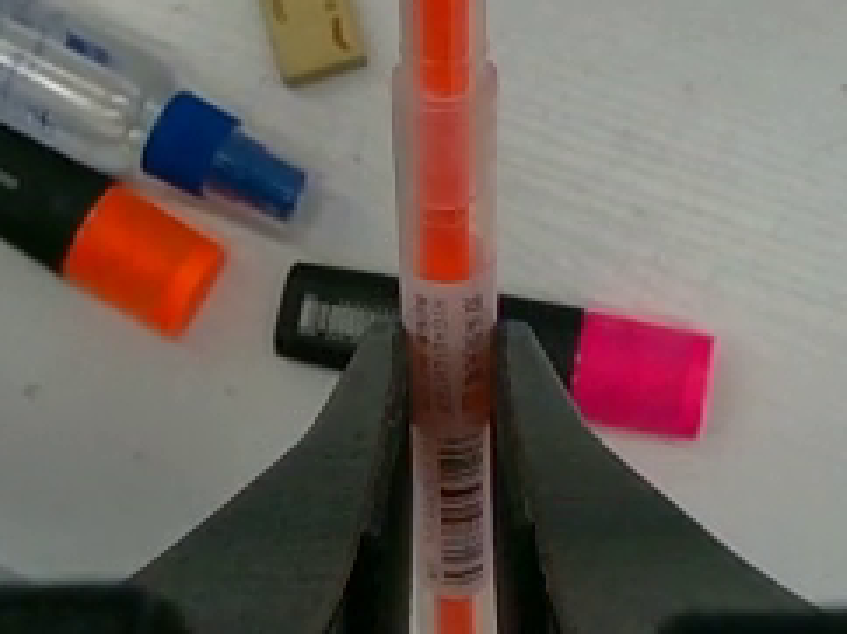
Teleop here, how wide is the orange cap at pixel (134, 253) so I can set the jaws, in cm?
Something like 3.5 cm.
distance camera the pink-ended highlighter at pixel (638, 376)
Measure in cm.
It's about 32.4 cm away.
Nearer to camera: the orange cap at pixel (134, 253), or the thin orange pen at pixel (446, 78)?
The thin orange pen is in front.
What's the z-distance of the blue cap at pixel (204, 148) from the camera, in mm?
Roughly 330 mm.
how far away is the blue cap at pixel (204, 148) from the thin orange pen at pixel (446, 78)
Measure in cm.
Around 21.6 cm, point to point.
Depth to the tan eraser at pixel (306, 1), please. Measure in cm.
Around 34.6 cm.
